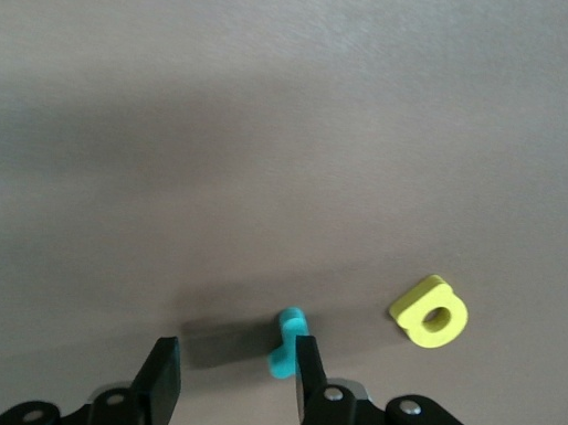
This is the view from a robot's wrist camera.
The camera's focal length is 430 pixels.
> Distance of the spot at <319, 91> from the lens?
Roughly 144 millimetres.
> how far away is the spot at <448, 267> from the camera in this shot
Roughly 173 millimetres.
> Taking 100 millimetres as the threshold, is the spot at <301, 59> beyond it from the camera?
Yes.
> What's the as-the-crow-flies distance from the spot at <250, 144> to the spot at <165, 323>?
Roughly 76 millimetres.
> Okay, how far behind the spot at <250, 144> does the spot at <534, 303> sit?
Roughly 39 millimetres.
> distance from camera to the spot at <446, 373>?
Roughly 189 millimetres.
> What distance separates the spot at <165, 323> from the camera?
Roughly 162 millimetres.
